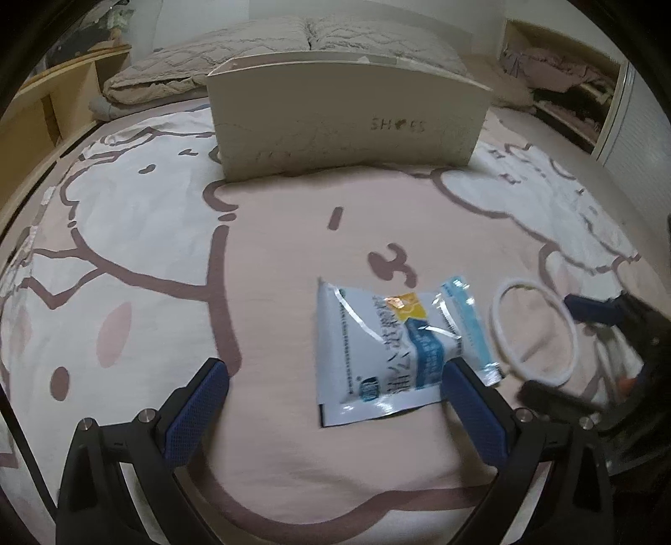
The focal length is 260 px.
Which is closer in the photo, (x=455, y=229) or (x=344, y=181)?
(x=455, y=229)

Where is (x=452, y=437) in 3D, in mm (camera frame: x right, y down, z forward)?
(54, 68, 94)

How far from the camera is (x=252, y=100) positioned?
0.17 metres

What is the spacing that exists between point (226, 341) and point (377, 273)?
96mm

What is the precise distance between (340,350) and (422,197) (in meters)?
0.17

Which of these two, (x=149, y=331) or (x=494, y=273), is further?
(x=494, y=273)

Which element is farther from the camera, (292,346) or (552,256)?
(552,256)

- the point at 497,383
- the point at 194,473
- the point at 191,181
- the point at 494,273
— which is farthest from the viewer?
the point at 191,181

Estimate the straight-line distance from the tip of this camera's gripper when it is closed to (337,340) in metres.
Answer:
0.02

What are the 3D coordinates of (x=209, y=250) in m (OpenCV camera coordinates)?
(-0.084, -0.026, 0.160)

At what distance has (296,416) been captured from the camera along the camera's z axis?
10.1 cm

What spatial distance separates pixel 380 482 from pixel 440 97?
313 millimetres

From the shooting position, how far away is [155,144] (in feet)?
0.94

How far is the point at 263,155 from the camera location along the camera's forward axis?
21.7 cm

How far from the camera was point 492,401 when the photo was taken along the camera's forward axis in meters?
0.07

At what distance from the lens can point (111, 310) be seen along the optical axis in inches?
4.83

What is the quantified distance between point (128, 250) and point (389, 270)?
0.20 metres

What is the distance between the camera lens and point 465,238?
182 mm

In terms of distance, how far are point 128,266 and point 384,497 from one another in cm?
21.2

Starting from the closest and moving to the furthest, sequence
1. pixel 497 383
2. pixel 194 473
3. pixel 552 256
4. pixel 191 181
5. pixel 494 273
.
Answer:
pixel 194 473 < pixel 497 383 < pixel 494 273 < pixel 552 256 < pixel 191 181

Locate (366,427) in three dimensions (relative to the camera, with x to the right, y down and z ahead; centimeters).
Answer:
(1.4, 6.0, 9.8)

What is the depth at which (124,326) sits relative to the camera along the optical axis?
118 millimetres

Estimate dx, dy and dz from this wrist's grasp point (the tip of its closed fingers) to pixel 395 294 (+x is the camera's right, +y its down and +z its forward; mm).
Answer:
(36, -31, 16)

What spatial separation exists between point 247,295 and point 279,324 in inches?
1.06

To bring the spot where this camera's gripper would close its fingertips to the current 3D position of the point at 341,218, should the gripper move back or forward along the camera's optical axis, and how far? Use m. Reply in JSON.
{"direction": "forward", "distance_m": 0.056}

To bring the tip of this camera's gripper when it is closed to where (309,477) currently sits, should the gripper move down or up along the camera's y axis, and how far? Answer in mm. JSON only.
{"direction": "down", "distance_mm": 41}

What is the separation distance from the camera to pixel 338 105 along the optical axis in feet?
0.63
